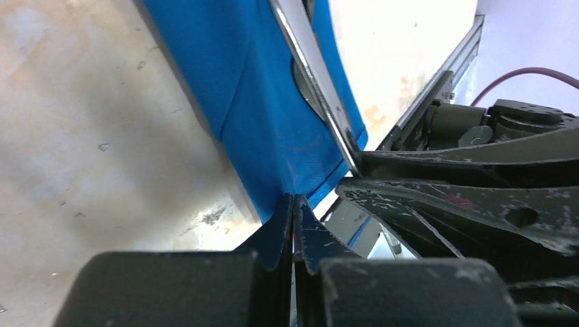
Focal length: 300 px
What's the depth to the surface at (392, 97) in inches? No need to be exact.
Approximately 11 inches
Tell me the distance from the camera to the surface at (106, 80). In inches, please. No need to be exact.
Approximately 3 inches
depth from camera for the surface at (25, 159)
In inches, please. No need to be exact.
Approximately 3 inches
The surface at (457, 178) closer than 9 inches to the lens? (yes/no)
Yes
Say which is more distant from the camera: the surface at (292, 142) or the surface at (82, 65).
The surface at (292, 142)
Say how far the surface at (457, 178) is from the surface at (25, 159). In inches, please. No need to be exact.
Approximately 6 inches
